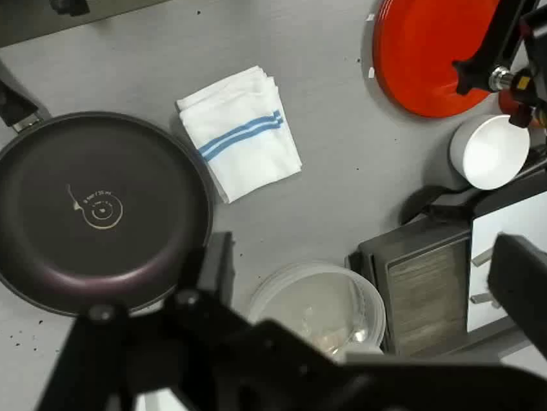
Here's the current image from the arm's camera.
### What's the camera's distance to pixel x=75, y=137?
64cm

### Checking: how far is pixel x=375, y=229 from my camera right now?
86cm

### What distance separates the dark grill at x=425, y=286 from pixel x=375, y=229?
13cm

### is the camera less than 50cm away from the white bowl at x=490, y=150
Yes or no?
no

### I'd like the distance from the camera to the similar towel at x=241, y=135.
69cm

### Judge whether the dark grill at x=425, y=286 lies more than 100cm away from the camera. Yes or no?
no

